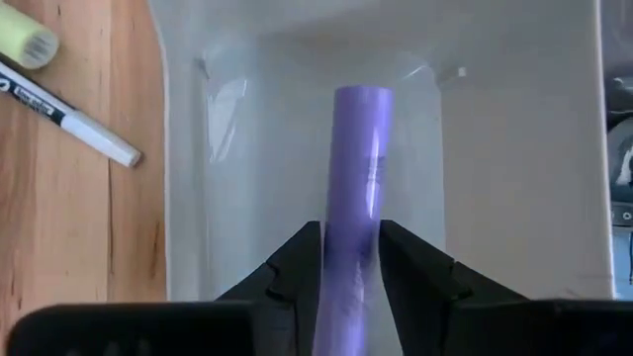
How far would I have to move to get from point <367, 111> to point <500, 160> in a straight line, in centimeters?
7.8 centimeters
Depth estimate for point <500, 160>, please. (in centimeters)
13.6 centimeters
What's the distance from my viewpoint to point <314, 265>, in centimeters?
8.2 centimeters
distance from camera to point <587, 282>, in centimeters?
10.3 centimeters
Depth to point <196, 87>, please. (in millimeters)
149 millimeters
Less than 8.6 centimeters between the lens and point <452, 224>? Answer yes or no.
no
